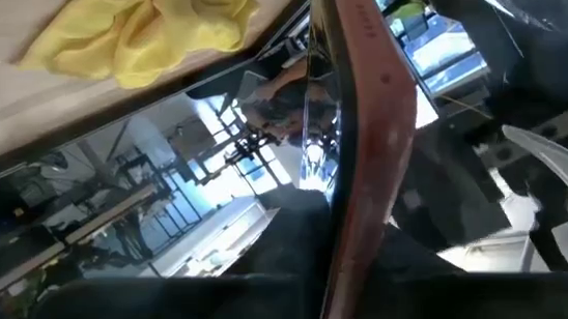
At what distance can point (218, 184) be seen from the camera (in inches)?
151.30

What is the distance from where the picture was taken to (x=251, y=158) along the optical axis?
12.867 feet

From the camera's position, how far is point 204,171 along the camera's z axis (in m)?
3.787

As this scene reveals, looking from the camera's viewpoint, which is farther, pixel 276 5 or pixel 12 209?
pixel 12 209

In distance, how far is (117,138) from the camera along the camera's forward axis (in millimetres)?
3430

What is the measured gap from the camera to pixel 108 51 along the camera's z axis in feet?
0.988

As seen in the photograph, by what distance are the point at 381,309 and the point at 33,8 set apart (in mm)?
282

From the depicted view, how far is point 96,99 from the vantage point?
43.7 centimetres

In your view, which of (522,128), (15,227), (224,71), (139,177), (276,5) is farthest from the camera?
(139,177)

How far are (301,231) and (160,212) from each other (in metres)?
3.551

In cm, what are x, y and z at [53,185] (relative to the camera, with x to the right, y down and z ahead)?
(-155.6, 17.7, 232.9)

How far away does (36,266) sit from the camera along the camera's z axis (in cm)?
208.5

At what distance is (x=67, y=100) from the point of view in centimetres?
39.1

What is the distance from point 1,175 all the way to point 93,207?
7.510 feet

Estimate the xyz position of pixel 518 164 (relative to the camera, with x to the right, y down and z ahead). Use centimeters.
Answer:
(11.8, 0.2, 16.4)

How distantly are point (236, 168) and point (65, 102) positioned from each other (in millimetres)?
3553

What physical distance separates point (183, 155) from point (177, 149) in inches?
3.62

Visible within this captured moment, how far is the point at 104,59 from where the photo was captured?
12.30 inches

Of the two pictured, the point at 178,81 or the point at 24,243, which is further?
the point at 24,243

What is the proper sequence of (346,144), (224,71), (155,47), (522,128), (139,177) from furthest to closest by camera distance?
1. (139,177)
2. (224,71)
3. (155,47)
4. (522,128)
5. (346,144)

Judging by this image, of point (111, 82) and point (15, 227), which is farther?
point (15, 227)

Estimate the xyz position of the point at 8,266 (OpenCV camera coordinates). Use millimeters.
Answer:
(-1637, 638, 2074)

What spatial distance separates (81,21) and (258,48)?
0.426 m
